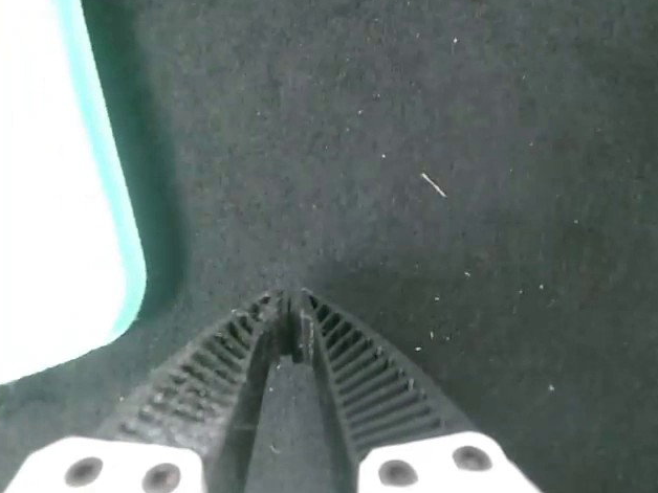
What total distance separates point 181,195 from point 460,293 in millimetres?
86

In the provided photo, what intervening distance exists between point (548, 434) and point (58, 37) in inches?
7.34

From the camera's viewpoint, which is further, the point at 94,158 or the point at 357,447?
the point at 94,158

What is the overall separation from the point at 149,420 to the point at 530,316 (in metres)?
0.102

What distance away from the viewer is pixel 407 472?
3.10 inches

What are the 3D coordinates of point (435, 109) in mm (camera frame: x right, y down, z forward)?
(31, -40, 138)

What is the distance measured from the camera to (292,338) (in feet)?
0.405

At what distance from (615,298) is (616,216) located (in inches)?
0.91

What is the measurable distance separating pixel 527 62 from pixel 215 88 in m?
0.092

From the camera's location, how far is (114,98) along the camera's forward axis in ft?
0.473

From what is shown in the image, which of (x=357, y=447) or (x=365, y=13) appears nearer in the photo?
(x=357, y=447)

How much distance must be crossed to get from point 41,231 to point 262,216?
0.067m

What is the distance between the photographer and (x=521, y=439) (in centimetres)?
13.4

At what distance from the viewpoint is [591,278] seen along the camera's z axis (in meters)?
0.135

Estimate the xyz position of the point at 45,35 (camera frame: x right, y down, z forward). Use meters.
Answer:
(-0.088, -0.066, 0.146)

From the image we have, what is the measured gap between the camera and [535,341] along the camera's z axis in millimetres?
135

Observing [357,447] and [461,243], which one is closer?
[357,447]

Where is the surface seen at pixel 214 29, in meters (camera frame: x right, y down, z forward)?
(-0.035, -0.065, 0.143)

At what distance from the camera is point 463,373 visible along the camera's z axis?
136 mm

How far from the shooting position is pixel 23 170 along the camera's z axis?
0.145 metres

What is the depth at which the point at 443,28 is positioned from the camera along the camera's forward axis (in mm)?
140
